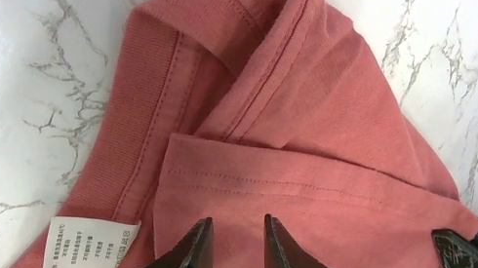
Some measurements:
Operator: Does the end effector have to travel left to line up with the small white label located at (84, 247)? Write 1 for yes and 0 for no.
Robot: 1
